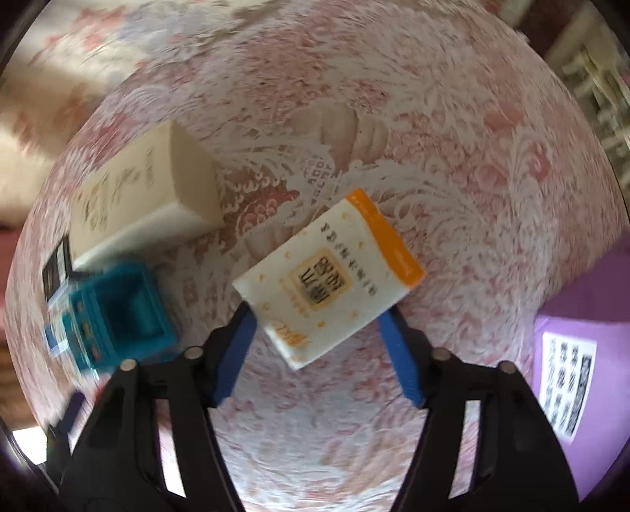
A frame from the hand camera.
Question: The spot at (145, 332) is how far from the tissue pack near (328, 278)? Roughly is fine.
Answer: Just about 17 cm.

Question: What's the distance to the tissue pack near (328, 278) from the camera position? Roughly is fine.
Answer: About 11 cm.

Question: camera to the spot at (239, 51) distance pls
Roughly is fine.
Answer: Somewhere near 20 cm.

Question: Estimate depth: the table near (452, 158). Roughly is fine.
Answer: The camera is 17 cm from the table near (452, 158).

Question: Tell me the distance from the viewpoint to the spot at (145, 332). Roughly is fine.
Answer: 16 cm, roughly.

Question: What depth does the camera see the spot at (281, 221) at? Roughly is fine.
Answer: 17 cm from the camera.

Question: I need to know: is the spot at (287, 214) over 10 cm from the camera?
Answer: Yes.

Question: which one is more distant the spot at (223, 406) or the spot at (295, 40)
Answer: The spot at (295, 40) is more distant.

